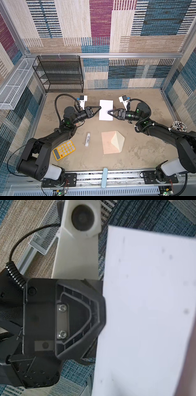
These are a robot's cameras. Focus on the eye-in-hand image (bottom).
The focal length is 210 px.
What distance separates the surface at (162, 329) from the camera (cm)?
About 6.5cm.
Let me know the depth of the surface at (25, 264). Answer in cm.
About 65.2cm from the camera.
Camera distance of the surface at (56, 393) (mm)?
Approximately 802mm.
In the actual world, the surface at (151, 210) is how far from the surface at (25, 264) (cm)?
42.3cm or so.
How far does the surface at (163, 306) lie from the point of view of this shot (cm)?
The depth is 6.3cm.
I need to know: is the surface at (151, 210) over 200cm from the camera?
No
